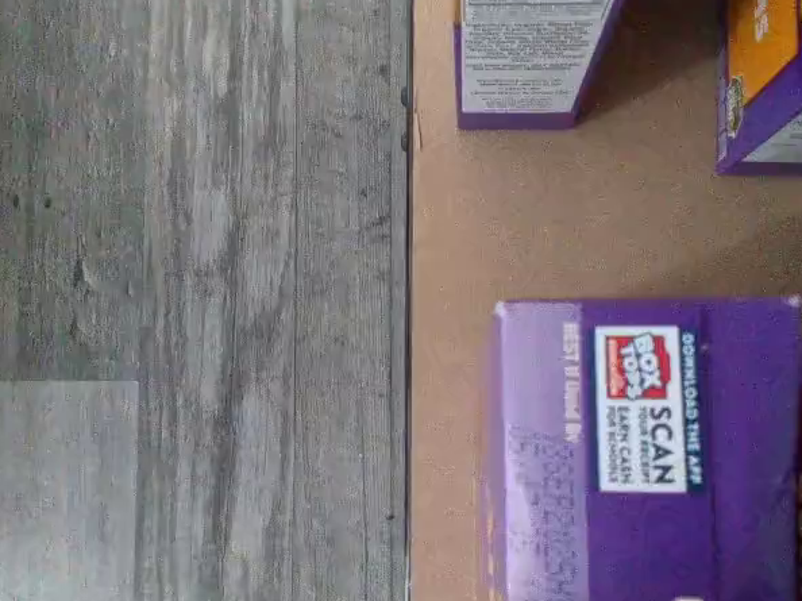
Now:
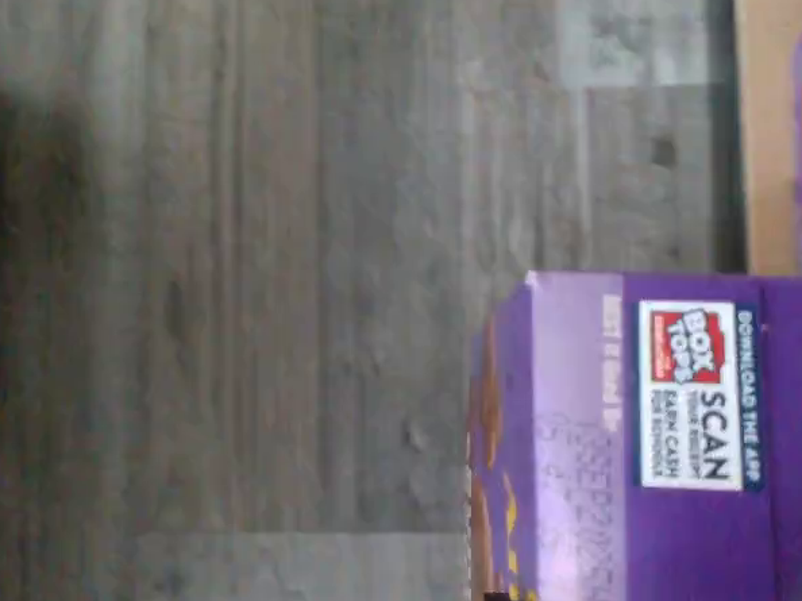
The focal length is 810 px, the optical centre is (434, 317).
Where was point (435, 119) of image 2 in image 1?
out of view
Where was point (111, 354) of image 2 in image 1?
out of view
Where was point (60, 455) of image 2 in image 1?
out of view
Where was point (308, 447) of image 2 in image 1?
out of view
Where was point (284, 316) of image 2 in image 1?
out of view
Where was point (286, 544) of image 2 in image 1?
out of view
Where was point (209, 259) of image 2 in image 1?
out of view
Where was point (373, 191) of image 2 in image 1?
[53, 3]
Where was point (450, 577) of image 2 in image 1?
[119, 428]
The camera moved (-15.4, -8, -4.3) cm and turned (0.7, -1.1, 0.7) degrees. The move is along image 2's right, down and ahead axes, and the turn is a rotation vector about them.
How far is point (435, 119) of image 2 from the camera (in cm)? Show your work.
In image 1: out of view, so can't triangulate
Estimated depth ≈ 46.9 cm
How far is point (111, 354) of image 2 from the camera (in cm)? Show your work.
In image 1: out of view, so can't triangulate
Estimated depth ≈ 46.7 cm
